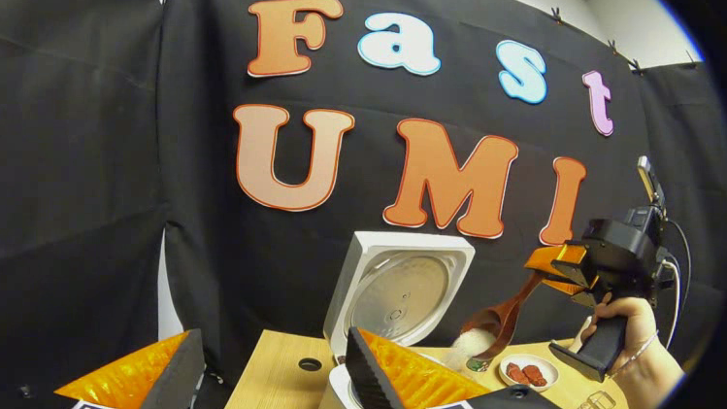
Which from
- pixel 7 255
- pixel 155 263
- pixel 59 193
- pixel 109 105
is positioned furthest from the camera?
pixel 155 263

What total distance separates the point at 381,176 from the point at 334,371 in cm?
53.3

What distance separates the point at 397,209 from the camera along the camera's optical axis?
80.4cm

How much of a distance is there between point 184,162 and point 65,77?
47.5 centimetres

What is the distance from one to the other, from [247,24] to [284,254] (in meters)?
0.786

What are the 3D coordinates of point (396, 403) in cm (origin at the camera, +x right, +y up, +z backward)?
(1.7, -7.5, -8.5)

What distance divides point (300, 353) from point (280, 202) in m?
0.463

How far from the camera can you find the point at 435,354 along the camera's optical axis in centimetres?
79.2

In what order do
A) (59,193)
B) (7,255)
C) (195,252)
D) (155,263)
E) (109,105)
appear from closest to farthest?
(7,255), (59,193), (109,105), (155,263), (195,252)

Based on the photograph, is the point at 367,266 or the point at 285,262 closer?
the point at 367,266

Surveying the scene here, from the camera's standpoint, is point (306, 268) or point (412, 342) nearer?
point (412, 342)

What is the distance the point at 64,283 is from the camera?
1.129ft

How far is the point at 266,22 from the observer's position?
0.737 metres

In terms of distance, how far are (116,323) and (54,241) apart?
0.365 meters

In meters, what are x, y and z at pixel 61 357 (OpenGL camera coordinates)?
(-0.549, -0.357, -0.310)

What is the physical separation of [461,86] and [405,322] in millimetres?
675

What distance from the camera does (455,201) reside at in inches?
31.60

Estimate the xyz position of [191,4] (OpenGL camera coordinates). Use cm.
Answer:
(-49.4, 77.2, -70.7)

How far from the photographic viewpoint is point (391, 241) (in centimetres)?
42.8

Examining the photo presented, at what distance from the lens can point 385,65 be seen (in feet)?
2.526

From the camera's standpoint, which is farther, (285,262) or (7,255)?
(285,262)

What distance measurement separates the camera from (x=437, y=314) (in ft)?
1.760

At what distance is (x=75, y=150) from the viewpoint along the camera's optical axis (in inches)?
14.78
